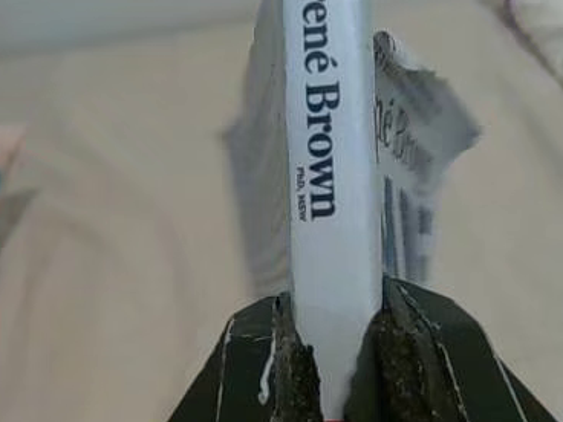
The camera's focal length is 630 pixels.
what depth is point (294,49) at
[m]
roughly 0.092 m
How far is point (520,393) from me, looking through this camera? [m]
roughly 0.067 m
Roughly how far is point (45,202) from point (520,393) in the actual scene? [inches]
roughly 24.6 in
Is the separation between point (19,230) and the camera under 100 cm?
yes
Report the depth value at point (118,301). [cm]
roughly 52.8 cm
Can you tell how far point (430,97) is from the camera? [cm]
roughly 14.7 cm
